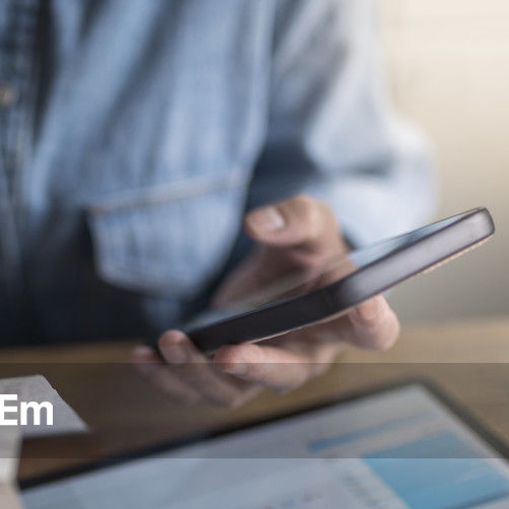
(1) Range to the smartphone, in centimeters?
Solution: 47.1 centimetres
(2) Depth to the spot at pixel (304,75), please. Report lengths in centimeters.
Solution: 70.5 centimetres
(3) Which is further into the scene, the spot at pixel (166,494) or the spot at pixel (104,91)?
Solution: the spot at pixel (104,91)
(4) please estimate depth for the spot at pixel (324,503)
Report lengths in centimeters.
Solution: 54.9 centimetres
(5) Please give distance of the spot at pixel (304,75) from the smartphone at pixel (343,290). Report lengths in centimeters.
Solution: 27.9 centimetres
